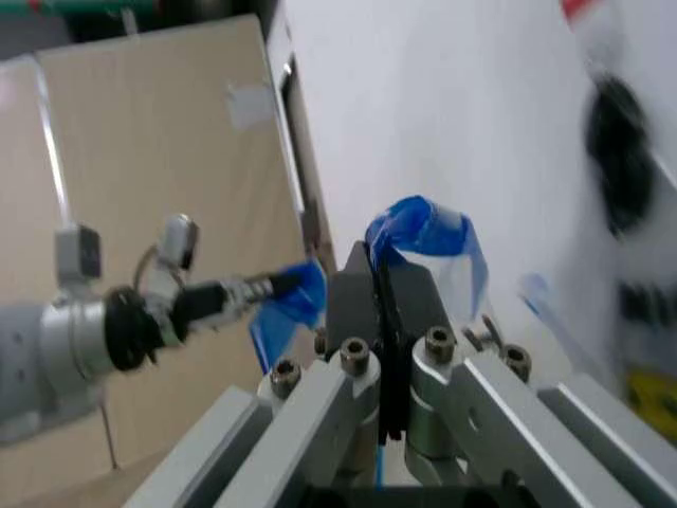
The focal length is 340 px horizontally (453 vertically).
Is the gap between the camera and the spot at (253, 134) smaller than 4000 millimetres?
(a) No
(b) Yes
b

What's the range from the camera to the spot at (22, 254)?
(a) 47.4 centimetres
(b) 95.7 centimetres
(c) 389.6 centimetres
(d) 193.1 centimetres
d

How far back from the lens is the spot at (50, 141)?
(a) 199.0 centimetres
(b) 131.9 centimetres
a

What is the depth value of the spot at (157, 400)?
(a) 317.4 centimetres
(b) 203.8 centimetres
b

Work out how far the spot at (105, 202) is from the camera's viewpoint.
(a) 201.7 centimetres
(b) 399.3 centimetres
a

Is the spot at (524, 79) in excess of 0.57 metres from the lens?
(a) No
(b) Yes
a

